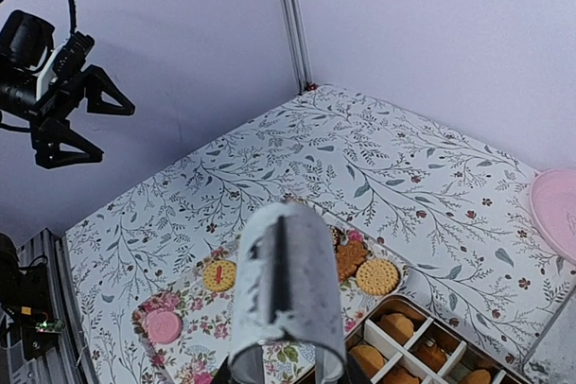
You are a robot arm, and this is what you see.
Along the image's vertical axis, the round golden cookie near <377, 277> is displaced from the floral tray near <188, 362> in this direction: up.
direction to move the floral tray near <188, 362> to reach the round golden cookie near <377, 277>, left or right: right
